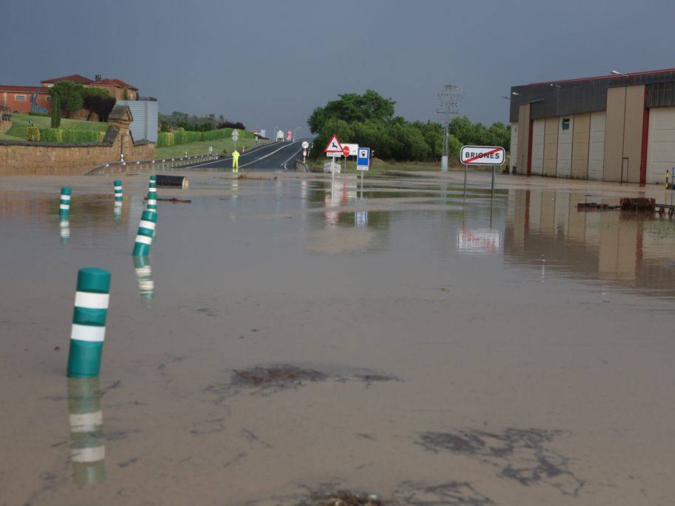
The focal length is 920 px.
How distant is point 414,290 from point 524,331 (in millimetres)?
2540

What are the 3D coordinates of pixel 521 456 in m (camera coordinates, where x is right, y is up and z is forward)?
(1.05, -1.16, 5.28)

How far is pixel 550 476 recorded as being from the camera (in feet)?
16.4

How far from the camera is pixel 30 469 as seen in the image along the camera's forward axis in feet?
16.3

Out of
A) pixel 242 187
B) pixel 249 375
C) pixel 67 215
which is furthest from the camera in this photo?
pixel 242 187

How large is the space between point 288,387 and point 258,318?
8.78ft

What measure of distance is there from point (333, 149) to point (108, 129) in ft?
71.0

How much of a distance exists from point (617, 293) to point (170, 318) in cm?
547

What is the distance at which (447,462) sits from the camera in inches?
203

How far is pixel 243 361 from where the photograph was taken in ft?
24.5

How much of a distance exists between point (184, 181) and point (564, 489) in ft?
106

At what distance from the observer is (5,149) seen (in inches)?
1848

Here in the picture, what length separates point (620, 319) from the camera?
9493 mm

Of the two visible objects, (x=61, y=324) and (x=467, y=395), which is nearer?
(x=467, y=395)

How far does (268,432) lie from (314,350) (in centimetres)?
229

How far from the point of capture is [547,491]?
479cm

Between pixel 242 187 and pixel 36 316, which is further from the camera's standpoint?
pixel 242 187

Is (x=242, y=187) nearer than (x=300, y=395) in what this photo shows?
No

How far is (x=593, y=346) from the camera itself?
824 cm

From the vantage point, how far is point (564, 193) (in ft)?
133

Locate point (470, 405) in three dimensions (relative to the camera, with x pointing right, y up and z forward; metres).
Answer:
(0.91, -1.04, 6.31)

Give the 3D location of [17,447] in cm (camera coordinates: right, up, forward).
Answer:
(-183, -112, 530)

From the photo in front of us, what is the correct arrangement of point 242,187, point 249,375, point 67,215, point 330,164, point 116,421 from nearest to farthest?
1. point 116,421
2. point 249,375
3. point 67,215
4. point 242,187
5. point 330,164
